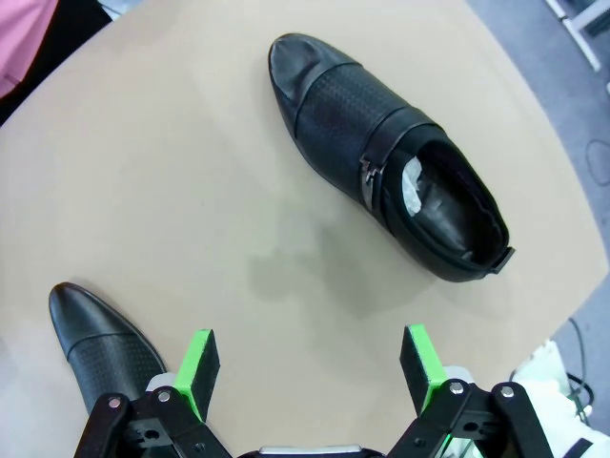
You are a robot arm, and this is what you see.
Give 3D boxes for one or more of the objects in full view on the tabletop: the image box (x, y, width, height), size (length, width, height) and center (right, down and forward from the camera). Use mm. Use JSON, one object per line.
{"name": "black leather shoe", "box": [269, 33, 245, 248], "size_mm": [257, 86, 98], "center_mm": [53, -69, 269]}

